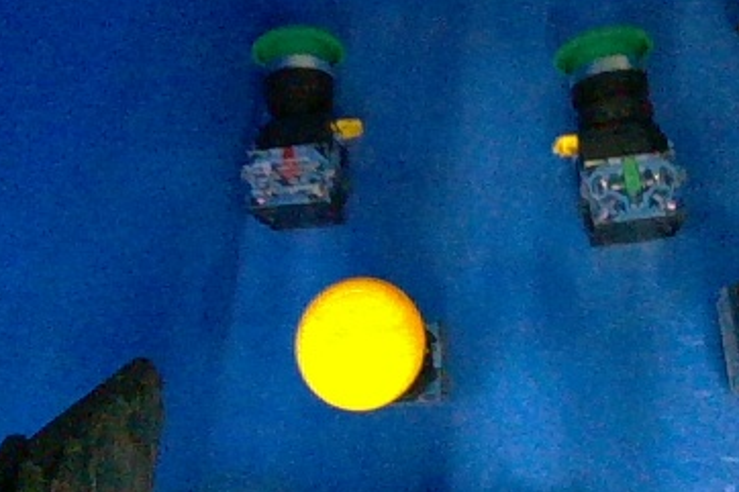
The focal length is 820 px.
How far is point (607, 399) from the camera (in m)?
0.278
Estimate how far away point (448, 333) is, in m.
0.296
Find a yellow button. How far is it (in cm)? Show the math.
Pixel: (364, 343)
Endpoints: (294, 345), (427, 345)
Apparent size = 427 - 294 = 133 px
Actual size ≈ 3.8 cm
Depth = focal length · actual size / apparent size = 820 · 3.8 / 133 = 23.4 cm
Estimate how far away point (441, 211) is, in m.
0.315
